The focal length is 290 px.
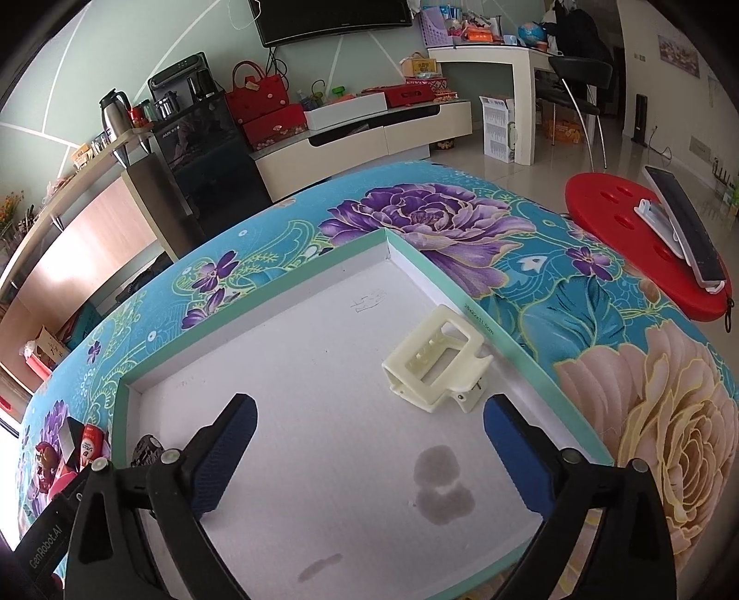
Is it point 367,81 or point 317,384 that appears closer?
point 317,384

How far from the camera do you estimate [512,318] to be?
176 mm

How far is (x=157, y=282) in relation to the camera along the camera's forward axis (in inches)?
12.80

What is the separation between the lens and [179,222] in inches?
40.55

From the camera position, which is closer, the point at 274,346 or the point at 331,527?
the point at 331,527

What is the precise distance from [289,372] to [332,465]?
7.4cm

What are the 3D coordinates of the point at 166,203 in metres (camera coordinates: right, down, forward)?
(-0.858, -0.484, 0.906)

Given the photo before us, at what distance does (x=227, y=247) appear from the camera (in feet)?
1.065

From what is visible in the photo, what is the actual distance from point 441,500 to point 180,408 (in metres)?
0.206

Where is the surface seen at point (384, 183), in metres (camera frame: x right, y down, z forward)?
(0.021, -0.176, 0.342)

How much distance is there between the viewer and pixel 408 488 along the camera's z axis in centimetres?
12.6

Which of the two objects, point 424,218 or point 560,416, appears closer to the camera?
point 560,416

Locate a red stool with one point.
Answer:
(646, 244)

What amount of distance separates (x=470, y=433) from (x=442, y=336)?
0.056 meters

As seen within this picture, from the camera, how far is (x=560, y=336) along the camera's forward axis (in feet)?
0.514

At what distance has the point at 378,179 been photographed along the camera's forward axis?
35.4 cm

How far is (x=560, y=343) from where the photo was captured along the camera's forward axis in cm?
15.3

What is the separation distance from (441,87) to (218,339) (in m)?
1.913
